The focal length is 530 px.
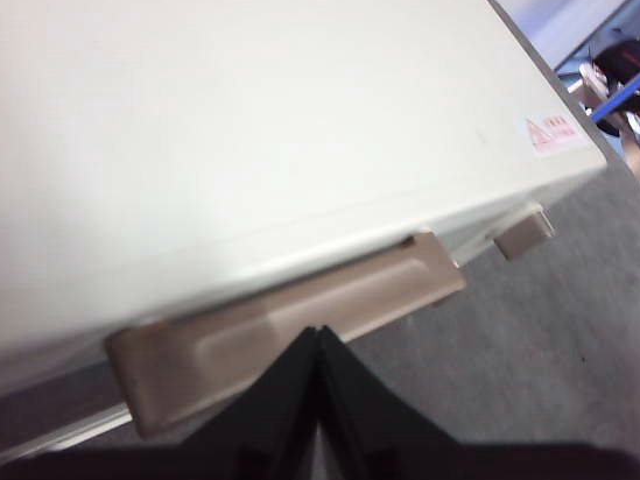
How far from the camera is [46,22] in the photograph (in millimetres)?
166

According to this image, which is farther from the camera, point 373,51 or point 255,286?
point 373,51

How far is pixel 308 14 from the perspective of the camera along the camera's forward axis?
231mm

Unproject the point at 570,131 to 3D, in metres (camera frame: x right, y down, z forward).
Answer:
(0.138, -0.060, 0.293)

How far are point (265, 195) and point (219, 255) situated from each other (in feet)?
0.10

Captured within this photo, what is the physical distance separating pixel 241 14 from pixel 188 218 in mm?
101

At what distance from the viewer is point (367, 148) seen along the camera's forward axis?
207mm

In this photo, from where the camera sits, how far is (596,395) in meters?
0.52

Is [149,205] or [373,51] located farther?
[373,51]

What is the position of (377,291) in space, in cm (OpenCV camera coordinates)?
(2.1, 1.9, 19.5)

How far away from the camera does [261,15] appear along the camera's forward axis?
0.22m

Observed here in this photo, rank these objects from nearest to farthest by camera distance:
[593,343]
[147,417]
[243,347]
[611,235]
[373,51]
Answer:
[147,417] < [243,347] < [373,51] < [593,343] < [611,235]

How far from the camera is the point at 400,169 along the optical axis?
211 mm

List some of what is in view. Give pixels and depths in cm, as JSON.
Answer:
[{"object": "beige handle", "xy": [286, 330], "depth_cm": 17.0}]

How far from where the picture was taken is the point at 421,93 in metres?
0.24

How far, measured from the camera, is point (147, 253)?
144 millimetres

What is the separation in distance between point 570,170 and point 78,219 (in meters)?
0.24

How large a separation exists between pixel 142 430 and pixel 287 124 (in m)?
0.11
